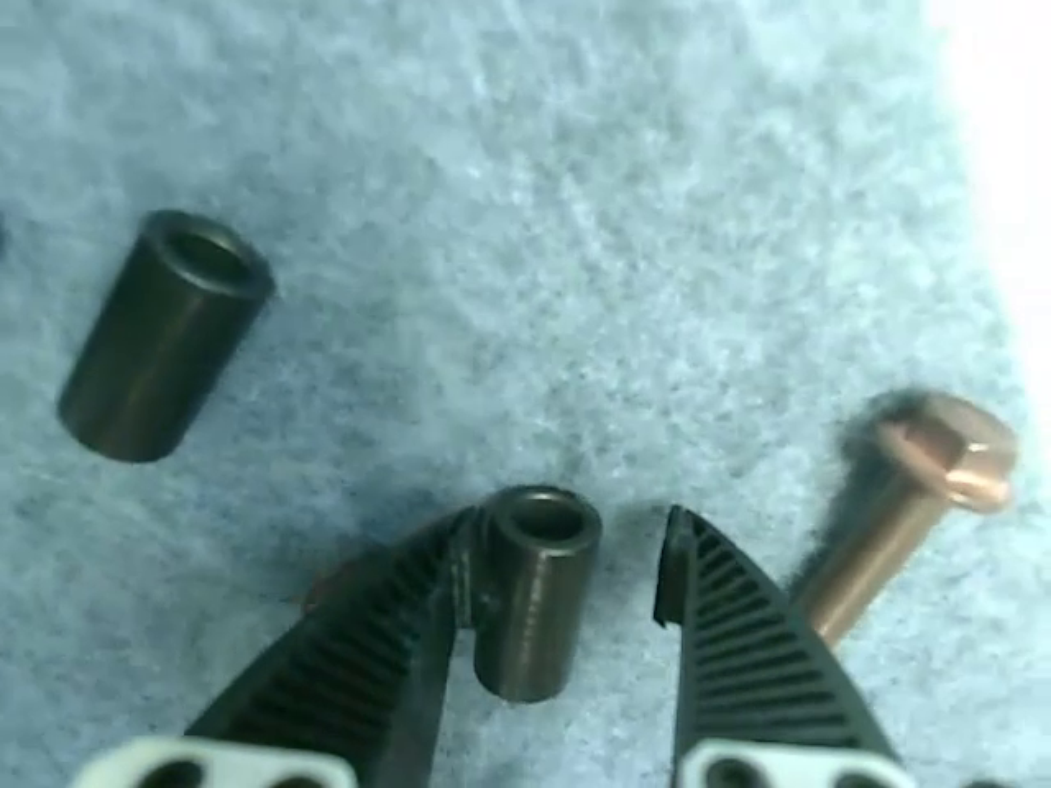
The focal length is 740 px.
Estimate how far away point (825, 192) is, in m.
0.101
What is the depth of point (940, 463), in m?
0.103
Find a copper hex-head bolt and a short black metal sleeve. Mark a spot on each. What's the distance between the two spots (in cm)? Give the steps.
Copper hex-head bolt: at (950, 450), depth ≈ 10.2 cm
Short black metal sleeve: at (191, 288), depth ≈ 9.5 cm
Difference in the image plane ≈ 10.3 cm
Depth difference = 10.2 - 9.5 = 0.7 cm
Total distance = sqrt(difference in the image plane^2 + depth difference^2) = sqrt(10.3^2 + 0.7^2) = 10.3 cm
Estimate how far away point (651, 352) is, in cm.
11.2
